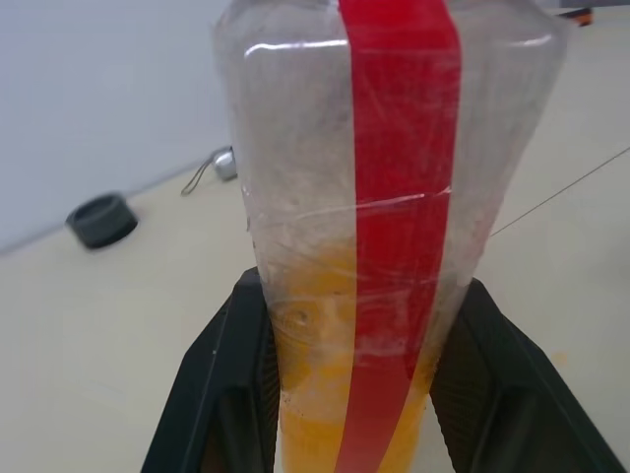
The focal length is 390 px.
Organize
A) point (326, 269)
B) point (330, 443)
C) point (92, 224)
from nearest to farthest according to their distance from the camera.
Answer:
point (326, 269)
point (330, 443)
point (92, 224)

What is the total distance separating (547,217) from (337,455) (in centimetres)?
25.3

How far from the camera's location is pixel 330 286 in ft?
0.21

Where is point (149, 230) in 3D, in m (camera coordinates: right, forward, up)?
(-0.185, 0.429, 0.009)

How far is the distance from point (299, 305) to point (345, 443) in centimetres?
3.6

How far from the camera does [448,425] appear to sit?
2.77 inches

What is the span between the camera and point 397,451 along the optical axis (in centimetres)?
8.5

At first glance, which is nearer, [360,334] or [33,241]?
[360,334]

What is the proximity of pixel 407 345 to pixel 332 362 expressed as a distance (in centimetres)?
1.3

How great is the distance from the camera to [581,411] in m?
0.06

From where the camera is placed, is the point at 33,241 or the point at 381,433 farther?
the point at 33,241

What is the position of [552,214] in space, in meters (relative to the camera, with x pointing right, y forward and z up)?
(0.166, 0.273, 0.017)

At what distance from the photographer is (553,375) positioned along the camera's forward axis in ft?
0.21

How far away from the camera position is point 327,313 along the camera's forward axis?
0.213 feet

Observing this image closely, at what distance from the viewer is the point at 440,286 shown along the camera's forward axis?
0.06 meters

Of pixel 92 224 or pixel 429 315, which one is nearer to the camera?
pixel 429 315

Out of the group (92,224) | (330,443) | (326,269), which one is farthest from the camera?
(92,224)

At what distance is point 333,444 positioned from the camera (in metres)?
0.08

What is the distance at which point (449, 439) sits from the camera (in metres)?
0.07

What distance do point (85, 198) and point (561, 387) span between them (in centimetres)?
55.5

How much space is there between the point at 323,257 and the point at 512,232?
0.24 m

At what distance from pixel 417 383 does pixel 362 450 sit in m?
0.02

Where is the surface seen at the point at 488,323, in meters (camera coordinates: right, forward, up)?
(0.028, 0.064, -0.014)
